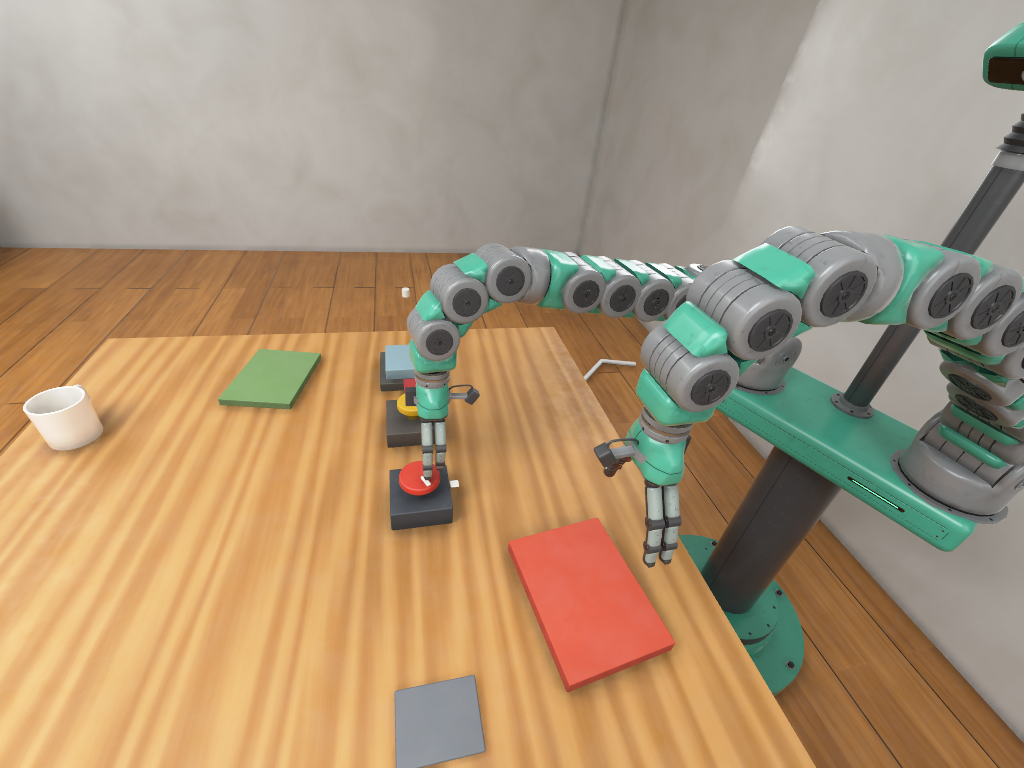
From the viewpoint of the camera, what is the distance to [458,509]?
87.9 cm

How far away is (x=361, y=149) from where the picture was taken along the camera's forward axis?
339.7 cm

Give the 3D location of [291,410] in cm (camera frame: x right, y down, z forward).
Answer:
(-51.0, 6.1, 106.2)

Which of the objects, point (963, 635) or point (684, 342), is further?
point (963, 635)

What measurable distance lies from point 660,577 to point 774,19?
245.0 cm

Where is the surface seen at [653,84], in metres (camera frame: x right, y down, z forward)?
(0.908, -1.921, 2.944)

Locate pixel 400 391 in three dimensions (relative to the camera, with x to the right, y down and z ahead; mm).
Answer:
(-281, 19, 1158)

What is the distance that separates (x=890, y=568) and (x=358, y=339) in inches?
78.79

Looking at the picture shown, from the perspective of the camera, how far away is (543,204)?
3936 millimetres

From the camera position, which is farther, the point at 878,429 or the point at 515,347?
the point at 515,347

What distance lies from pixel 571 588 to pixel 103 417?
103.7cm

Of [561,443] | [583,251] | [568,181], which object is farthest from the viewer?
[583,251]

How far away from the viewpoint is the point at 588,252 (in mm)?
4070

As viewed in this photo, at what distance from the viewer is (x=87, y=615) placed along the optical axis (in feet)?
2.18

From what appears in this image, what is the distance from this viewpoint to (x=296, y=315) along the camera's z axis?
2.88 meters

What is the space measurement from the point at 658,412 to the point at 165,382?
3.800 ft

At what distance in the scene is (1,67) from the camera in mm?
2737

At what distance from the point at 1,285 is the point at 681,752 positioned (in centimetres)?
419.1

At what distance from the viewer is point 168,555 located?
749 millimetres

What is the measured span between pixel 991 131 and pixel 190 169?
4191 mm

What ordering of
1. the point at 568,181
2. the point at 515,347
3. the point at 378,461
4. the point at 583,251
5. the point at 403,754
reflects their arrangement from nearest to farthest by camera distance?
the point at 403,754 < the point at 378,461 < the point at 515,347 < the point at 568,181 < the point at 583,251

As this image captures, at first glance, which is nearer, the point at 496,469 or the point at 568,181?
the point at 496,469

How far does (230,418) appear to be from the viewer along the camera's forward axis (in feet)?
3.35
